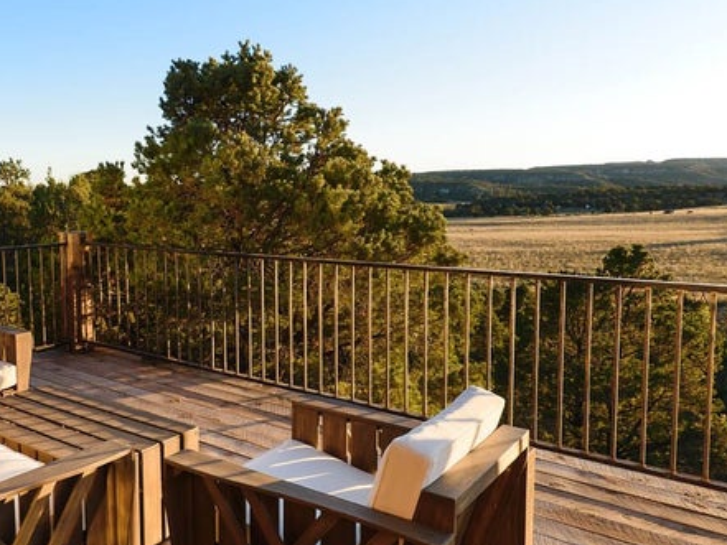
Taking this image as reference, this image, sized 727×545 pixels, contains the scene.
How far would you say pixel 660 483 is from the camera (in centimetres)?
371

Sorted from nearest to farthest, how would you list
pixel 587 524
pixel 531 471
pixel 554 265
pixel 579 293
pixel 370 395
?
pixel 531 471, pixel 587 524, pixel 370 395, pixel 579 293, pixel 554 265

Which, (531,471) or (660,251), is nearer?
(531,471)

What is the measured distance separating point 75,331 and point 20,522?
4.47 meters

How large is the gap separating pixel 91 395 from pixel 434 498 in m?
3.45

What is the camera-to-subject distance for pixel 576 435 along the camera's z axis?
20.1 meters

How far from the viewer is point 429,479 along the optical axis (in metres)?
1.75

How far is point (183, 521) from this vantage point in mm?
2014

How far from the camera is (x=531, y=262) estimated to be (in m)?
29.8

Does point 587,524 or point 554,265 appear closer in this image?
point 587,524

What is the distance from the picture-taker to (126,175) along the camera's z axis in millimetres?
13626

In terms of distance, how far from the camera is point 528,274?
393cm

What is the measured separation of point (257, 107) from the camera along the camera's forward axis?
15.1m

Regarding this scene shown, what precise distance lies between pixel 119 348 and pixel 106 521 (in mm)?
4239

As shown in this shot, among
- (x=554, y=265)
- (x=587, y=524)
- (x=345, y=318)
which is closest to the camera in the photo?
(x=587, y=524)

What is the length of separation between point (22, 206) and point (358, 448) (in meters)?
34.2

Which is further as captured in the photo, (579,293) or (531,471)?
(579,293)

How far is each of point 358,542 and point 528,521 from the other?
2.22 feet

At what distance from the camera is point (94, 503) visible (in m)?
1.98

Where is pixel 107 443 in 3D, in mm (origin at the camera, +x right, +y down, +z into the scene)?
(-907, 606, 2321)

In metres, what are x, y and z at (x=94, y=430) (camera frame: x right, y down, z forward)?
(-1.11, 0.65, 2.70)

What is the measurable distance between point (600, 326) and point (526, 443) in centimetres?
1716

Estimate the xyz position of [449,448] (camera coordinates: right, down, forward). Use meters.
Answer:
(0.19, 0.45, 1.86)
